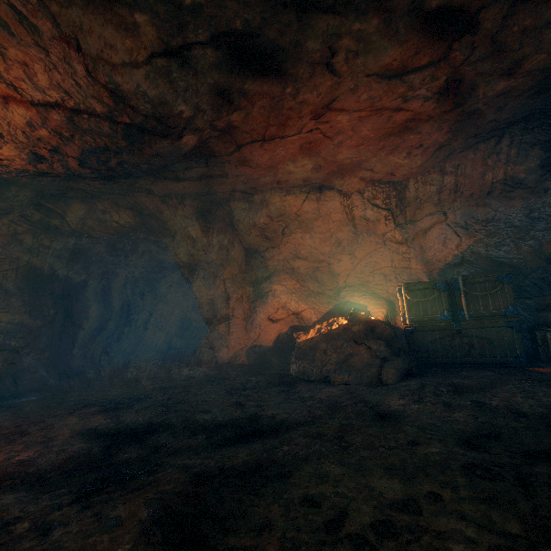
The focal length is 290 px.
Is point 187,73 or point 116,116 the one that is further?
point 116,116

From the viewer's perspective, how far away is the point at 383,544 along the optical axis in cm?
173

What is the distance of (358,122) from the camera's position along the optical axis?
18.6ft

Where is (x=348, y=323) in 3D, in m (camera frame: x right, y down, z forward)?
(1.81, 1.18, 7.18)

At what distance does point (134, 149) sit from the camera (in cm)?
517

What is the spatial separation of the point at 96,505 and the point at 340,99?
6.03 metres

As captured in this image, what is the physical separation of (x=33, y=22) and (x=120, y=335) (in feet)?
51.2

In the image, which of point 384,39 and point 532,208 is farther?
point 532,208

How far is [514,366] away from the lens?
539cm

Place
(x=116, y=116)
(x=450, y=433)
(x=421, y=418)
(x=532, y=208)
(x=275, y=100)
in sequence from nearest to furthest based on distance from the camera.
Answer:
(x=450, y=433) → (x=421, y=418) → (x=116, y=116) → (x=275, y=100) → (x=532, y=208)

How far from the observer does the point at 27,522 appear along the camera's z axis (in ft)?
7.36

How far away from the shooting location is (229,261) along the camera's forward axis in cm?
990

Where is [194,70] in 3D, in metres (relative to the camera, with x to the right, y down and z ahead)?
(-1.09, -2.76, 4.01)

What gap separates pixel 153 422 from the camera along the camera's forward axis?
4395 millimetres

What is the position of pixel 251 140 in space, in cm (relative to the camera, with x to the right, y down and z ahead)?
(-47, -269, 588)

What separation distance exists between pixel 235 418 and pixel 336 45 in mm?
5431

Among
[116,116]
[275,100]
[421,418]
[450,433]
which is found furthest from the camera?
[275,100]

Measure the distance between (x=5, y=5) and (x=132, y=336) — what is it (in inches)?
634

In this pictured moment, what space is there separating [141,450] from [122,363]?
9.54m

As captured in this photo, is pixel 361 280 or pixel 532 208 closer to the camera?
pixel 532 208

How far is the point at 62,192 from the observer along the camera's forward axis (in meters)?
7.84

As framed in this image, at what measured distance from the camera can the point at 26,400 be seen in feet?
23.3

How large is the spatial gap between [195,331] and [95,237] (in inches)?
360
